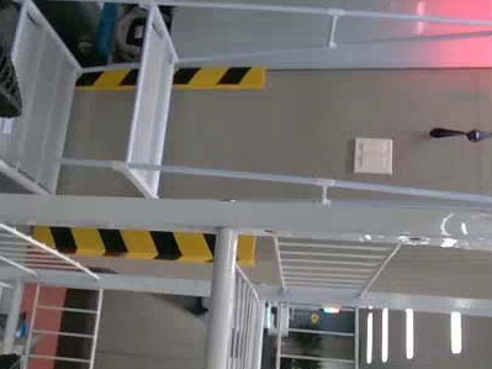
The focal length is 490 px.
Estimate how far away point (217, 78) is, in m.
1.77
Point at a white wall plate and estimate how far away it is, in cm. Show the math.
Location: (371, 156)
Edge pixels: (352, 156), (392, 156)
Apparent size = 392 - 352 = 40 px
Real size ≈ 12.8 cm
Depth = focal length * real size / apparent size = 490 * 12.8 / 40 = 156.8 cm
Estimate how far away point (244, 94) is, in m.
1.73
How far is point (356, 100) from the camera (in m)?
1.65
